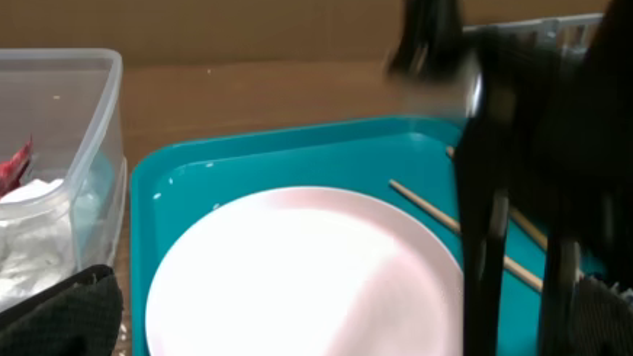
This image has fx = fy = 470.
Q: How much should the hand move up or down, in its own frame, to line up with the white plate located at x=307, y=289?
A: 0.153 metres down
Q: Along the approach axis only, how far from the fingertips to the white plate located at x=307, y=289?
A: 0.152 metres
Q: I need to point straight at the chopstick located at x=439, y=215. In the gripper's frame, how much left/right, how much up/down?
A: 0.071 metres right, then 0.155 metres down
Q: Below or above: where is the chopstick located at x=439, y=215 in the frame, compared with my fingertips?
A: above
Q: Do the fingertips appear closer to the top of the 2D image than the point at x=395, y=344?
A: yes
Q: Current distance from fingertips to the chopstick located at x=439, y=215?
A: 0.287 metres
